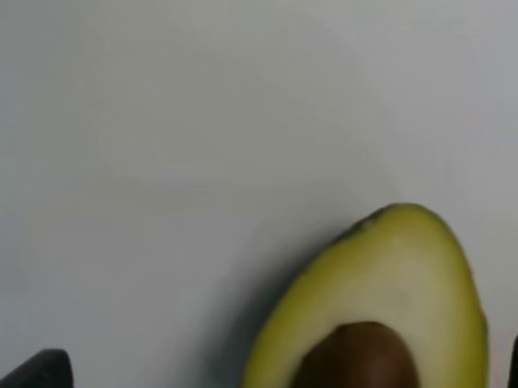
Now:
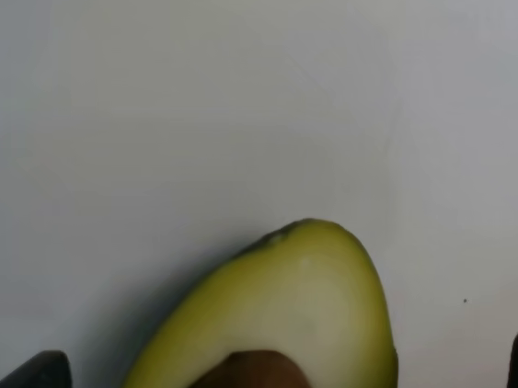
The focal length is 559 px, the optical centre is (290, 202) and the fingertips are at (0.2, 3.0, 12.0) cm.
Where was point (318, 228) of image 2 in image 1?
[404, 211]
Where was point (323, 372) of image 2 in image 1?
[420, 338]
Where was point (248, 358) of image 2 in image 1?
[354, 328]
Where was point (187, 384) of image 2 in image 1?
[302, 354]
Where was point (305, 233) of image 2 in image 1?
[393, 217]
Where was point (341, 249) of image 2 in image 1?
[427, 228]
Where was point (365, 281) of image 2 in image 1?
[451, 255]
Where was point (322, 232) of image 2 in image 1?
[408, 214]
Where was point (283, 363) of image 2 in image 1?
[384, 331]
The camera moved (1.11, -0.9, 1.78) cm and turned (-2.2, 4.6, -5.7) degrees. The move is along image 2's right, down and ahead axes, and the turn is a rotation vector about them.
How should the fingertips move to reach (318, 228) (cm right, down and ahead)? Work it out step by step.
In image 1: (404, 211)
Lens distortion: small
Corrected for the turn = (404, 211) rotated by (2.2, -4.6, 5.7) degrees = (358, 198)
Disparity in x = 358 - 318 = 40 px
Pixels from centre = 358 - 290 = 68 px
Depth = (focal length * move right - pixels from centre * move ahead) / disparity = (559 * 1.11 - 68 * 1.78) / 40 = (620.49 - 121.04) / 40 = 499.45 / 40 = 12.5 cm
Right of the camera = (x - centre x) * depth / focal length = (318 - 290) * 12.5 / 559 = 0.6 cm
Down from the camera = (y - centre y) * depth / focal length = (228 - 202) * 12.5 / 559 = 0.6 cm
Offset = (right, down, depth) - fingertips = (0.6, 0.6, 12.5) - (0.2, 3.0, 12.0) = (0.4, -2.4, 0.5) cm
Is that point where the fingertips would close? no
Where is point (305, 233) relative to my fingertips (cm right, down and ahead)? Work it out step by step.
In image 1: (393, 217)
Lens distortion: small
Corrected for the turn = (393, 217) rotated by (2.2, -4.6, 5.7) degrees = (346, 203)
Disparity in x = 346 - 305 = 41 px
Pixels from centre = 346 - 290 = 56 px
Depth = (focal length * move right - pixels from centre * move ahead) / disparity = (559 * 1.11 - 56 * 1.78) / 41 = (620.49 - 99.68) / 41 = 520.81 / 41 = 12.7 cm
Right of the camera = (x - centre x) * depth / focal length = (305 - 290) * 12.7 / 559 = 0.3 cm
Down from the camera = (y - centre y) * depth / focal length = (233 - 202) * 12.7 / 559 = 0.7 cm
Offset = (right, down, depth) - fingertips = (0.3, 0.7, 12.7) - (0.2, 3.0, 12.0) = (0.1, -2.3, 0.7) cm
Is that point where the fingertips would close? no
